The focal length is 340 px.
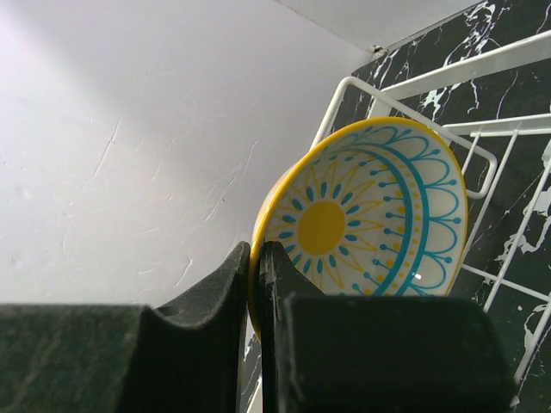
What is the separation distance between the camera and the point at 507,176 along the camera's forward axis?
241mm

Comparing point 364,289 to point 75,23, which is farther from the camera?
point 75,23

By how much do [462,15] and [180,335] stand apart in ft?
1.426

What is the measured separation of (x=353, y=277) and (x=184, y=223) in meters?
0.435

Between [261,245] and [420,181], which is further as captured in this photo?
[420,181]

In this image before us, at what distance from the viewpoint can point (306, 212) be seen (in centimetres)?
17.1

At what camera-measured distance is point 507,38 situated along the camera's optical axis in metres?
0.286

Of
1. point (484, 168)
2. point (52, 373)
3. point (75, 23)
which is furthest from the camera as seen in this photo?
point (75, 23)

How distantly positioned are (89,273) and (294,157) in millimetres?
396

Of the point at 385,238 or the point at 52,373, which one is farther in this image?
the point at 385,238

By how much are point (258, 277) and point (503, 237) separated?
0.630 ft

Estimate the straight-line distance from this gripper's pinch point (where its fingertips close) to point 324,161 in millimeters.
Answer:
51

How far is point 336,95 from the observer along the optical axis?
212 millimetres

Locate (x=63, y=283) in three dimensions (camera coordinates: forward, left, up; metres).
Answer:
(0.551, 0.350, -0.121)

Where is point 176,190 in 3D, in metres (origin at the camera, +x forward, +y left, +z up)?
(0.561, 0.166, 0.032)

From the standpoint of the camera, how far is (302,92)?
57.3 centimetres

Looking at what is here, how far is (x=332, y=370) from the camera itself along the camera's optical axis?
0.032 m

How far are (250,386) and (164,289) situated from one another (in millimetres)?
219

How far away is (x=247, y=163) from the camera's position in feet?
1.895

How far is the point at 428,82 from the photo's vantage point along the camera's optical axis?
0.187 meters

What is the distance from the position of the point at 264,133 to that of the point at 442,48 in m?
0.293

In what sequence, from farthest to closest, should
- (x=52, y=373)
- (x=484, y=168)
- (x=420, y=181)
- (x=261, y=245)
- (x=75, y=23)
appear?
1. (x=75, y=23)
2. (x=484, y=168)
3. (x=420, y=181)
4. (x=261, y=245)
5. (x=52, y=373)

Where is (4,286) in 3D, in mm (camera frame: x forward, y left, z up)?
(532, 431, -121)

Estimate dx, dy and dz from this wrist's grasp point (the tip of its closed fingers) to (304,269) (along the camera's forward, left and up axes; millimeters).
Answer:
(31, -23, -15)

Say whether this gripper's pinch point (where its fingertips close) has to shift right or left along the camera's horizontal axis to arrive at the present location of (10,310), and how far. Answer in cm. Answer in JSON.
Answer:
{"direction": "left", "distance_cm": 1.8}

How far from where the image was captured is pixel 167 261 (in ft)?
1.912

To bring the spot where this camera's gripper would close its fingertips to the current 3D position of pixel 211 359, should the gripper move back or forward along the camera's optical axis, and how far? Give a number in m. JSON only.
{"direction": "back", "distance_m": 0.091}
